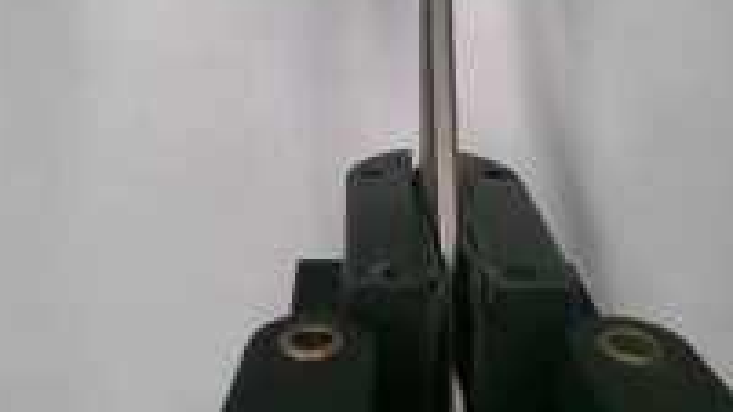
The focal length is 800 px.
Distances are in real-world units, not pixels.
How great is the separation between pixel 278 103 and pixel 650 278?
7.1cm

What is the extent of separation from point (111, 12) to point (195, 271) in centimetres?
5.7

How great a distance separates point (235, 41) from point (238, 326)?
5.5 centimetres

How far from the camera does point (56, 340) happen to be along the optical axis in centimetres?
13.8

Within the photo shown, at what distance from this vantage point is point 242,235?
0.460 feet

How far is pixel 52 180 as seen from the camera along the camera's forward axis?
0.481 feet

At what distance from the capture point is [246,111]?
0.147m

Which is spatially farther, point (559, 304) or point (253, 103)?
point (253, 103)

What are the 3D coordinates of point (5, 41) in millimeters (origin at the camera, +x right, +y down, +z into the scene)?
(-73, -33, 156)

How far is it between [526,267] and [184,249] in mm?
80

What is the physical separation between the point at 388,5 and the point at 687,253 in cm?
7.0

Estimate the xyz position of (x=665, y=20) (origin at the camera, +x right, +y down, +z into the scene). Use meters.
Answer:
(0.055, -0.034, 0.145)

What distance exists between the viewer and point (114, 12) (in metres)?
0.156

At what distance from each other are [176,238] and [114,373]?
0.025 m

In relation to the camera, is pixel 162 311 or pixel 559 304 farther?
pixel 162 311

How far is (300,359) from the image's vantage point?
0.224 feet

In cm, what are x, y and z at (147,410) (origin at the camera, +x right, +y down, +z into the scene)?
(-3.5, 3.3, 12.9)

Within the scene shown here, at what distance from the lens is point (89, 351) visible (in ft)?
0.448

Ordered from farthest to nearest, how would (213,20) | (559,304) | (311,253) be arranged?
(213,20) > (311,253) > (559,304)

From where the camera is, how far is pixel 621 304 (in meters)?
0.123

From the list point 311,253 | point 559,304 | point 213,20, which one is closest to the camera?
point 559,304

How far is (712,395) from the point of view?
0.213 ft
